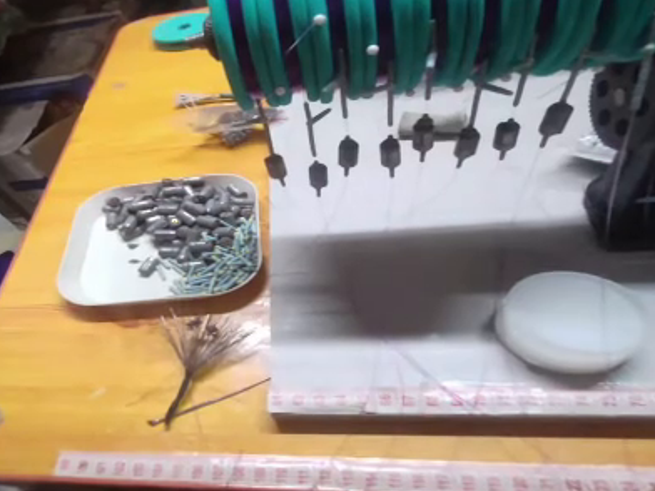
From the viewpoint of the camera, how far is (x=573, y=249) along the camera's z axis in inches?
12.62

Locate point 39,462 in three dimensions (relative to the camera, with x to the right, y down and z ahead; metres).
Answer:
(-0.151, 0.153, 0.255)

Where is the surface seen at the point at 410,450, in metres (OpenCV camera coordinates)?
(0.034, 0.122, 0.255)

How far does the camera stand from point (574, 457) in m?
0.26

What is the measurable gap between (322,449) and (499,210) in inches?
7.97

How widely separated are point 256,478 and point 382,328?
0.11m

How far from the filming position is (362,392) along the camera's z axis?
0.26 m

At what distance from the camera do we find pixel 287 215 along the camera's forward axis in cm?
34.7

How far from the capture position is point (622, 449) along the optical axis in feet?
0.85

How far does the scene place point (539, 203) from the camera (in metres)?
0.35

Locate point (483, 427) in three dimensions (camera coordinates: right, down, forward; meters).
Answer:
(0.064, 0.106, 0.256)

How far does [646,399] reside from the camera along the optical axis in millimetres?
263

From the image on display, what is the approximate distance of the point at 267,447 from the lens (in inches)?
10.28

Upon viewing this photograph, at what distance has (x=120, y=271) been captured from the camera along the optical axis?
0.34 metres
